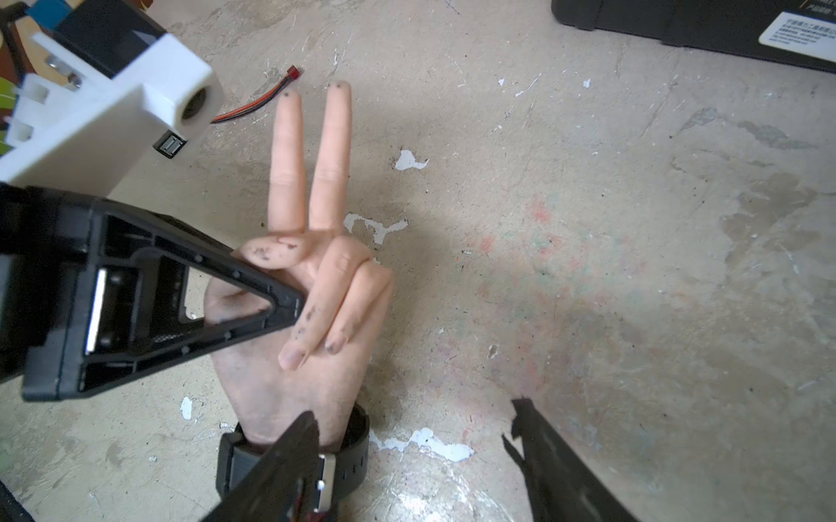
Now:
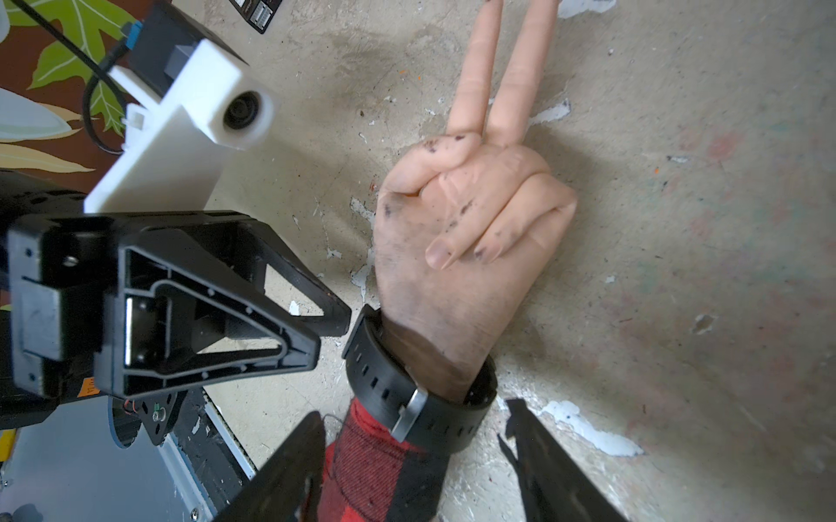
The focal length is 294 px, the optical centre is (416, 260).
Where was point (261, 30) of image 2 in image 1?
[170, 156]
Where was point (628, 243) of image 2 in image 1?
[448, 305]
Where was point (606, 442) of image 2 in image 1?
[452, 452]
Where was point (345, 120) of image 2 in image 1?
[247, 229]
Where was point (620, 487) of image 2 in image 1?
[464, 485]
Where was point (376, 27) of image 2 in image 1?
hidden
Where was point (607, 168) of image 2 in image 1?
[431, 258]
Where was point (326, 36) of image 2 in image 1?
[233, 166]
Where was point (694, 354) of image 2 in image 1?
[491, 372]
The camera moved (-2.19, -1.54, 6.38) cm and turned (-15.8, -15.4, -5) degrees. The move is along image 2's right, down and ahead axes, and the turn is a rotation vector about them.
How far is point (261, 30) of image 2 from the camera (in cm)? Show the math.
In image 1: (170, 156)
Lens distortion: small, but non-square pixels can throw off triangulation
Depth by eye ≈ 30.4 cm
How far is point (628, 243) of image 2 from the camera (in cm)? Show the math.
In image 1: (448, 305)
Lens distortion: small
Without the rotation = (448, 305) rotated by (15.8, 15.4, 5) degrees = (532, 230)
Disparity in x = 532 - 628 = -96 px
Pixels from centre = 532 - 416 = 116 px
Depth = (focal length * move right - pixels from centre * move ahead) / disparity = (294 * (-2.19) - 116 * 6.38) / (-96) = (-643.86 - 740.08) / (-96) = -1383.94 / (-96) = 14.4 cm
